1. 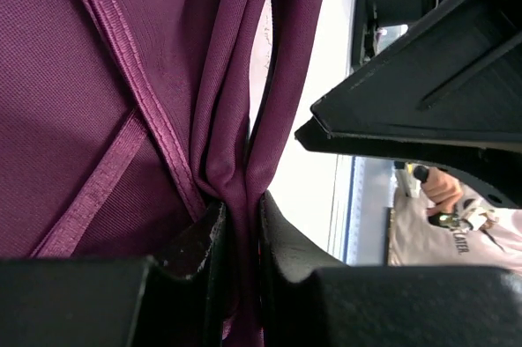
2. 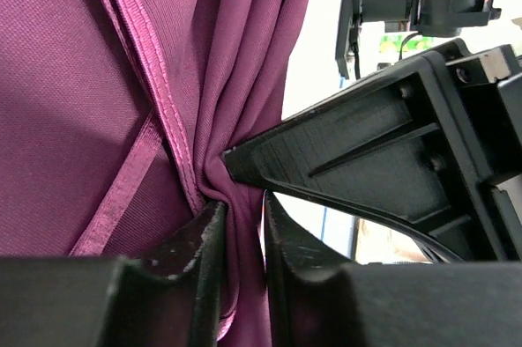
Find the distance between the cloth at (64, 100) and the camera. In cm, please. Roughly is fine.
about 8 centimetres
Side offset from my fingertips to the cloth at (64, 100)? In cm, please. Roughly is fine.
4 centimetres left
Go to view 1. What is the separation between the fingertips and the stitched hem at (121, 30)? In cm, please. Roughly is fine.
about 8 centimetres
